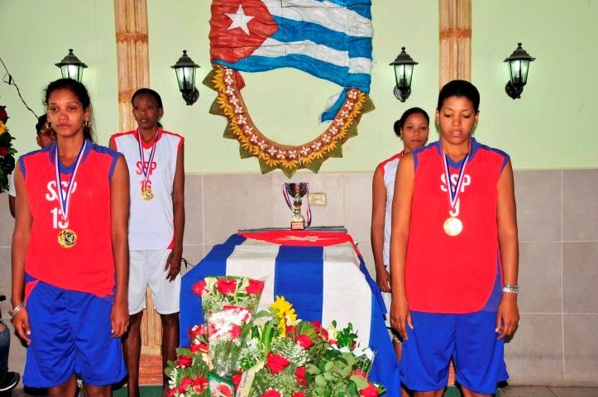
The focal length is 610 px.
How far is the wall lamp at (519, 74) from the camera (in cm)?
410.2
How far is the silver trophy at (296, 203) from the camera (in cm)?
409.0
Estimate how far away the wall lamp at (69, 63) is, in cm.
423.8
